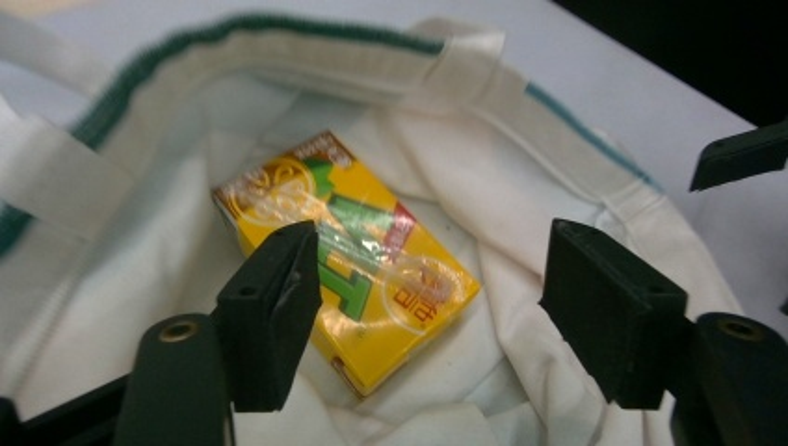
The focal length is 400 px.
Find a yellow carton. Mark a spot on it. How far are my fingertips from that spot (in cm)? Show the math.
Where the fingertips would meet: pixel (430, 246), depth ≈ 11.2 cm
Yellow carton: pixel (398, 287), depth ≈ 16.4 cm
Forward = object depth − fingertip depth = 16.4 − 11.2 = 5.2 cm
Right of the fingertips ≈ -0.8 cm
Down from the fingertips ≈ 2.0 cm
Total distance = √(forward² + right² + down²) = √(5.2² + (-0.8)² + 2.0²) = 5.6 cm
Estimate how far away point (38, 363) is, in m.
0.119
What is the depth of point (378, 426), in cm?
15.8
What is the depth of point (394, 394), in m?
0.170
